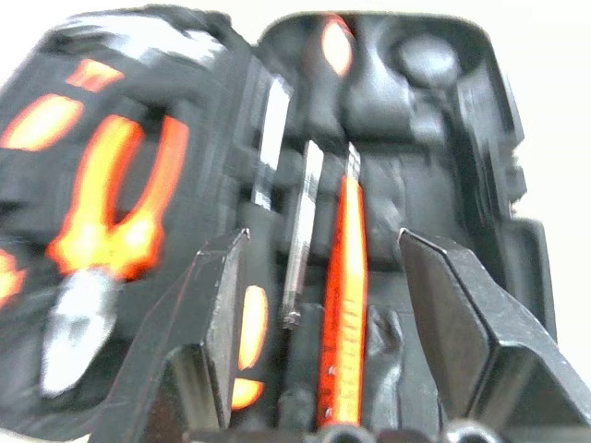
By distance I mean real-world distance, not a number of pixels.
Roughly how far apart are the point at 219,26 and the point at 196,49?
22mm

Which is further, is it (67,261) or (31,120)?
(31,120)

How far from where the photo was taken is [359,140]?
18.9cm

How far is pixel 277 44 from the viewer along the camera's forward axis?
21.9 centimetres

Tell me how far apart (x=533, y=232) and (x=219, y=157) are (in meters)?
0.143

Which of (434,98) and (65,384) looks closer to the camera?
(65,384)

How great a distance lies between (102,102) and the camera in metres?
0.193

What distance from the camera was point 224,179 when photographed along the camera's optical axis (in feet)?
0.565

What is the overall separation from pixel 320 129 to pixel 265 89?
4.3 cm

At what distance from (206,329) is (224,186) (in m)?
0.115

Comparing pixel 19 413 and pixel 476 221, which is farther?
pixel 476 221

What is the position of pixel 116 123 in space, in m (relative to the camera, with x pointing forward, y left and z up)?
(0.186, 0.090, 0.051)

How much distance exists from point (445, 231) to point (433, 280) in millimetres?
96

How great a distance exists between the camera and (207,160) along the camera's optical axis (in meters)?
0.176

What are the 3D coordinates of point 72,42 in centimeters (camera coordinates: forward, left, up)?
(21.9, 13.4, 11.0)

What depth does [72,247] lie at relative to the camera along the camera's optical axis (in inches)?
6.06

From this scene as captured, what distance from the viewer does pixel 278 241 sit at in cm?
16.3

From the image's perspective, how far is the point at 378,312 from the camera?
0.146 meters

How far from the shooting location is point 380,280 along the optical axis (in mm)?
155

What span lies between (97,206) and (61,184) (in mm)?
22

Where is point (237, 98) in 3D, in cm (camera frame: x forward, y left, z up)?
(19.6, 3.0, 6.7)
